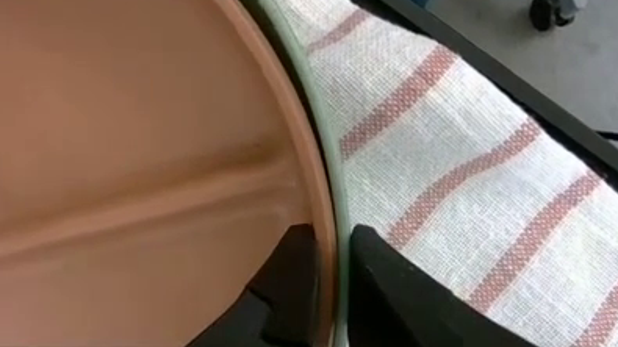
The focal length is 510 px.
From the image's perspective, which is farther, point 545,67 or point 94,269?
point 545,67

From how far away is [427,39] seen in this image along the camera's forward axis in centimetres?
15.4

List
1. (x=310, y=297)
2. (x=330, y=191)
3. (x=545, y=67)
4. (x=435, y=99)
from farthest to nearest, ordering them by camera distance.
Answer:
(x=545, y=67) > (x=435, y=99) > (x=330, y=191) > (x=310, y=297)

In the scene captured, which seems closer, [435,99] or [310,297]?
[310,297]

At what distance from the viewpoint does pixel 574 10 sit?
0.873 m

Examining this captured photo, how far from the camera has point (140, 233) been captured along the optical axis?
0.387 ft

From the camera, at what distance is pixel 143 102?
0.116 metres

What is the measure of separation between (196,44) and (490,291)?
0.386ft

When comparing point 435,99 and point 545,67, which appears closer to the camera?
point 435,99

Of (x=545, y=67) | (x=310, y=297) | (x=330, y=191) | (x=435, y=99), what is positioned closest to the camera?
(x=310, y=297)

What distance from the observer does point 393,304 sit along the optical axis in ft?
0.235

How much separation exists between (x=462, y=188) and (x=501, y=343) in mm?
103

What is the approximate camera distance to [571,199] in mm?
164

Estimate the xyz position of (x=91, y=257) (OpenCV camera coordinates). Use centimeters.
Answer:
(-5.3, 2.1, 12.0)

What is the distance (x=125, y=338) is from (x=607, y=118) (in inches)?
39.83

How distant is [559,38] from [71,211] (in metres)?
0.999

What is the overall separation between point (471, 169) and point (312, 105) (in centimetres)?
7.4

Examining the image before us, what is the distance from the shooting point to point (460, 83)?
149 millimetres

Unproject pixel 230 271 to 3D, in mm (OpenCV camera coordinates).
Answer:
(-19, 23, 119)

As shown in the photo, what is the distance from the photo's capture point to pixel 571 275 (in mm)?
165

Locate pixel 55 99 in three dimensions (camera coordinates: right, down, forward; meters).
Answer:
(-0.062, -0.018, 0.118)

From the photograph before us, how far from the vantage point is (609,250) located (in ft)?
0.544

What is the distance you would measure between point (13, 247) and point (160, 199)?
40 mm
